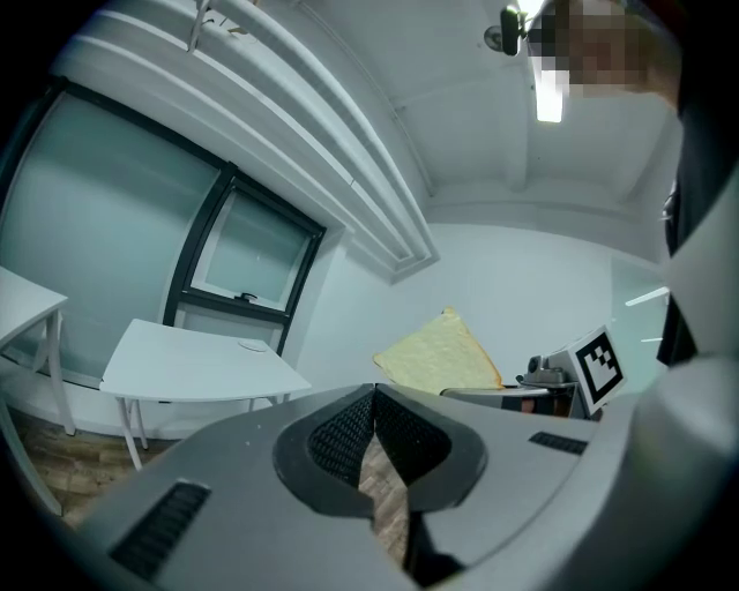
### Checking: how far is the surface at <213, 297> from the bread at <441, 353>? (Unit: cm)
approx 135.1 centimeters

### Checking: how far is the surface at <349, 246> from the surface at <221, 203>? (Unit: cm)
approx 103.9 centimeters

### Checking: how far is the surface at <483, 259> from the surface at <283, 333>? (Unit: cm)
approx 209.1 centimeters

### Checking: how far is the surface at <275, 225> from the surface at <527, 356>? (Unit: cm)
approx 239.7 centimeters

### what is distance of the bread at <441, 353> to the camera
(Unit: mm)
Around 173 millimeters.

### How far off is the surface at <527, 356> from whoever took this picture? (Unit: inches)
I'd estimate 46.9 inches.

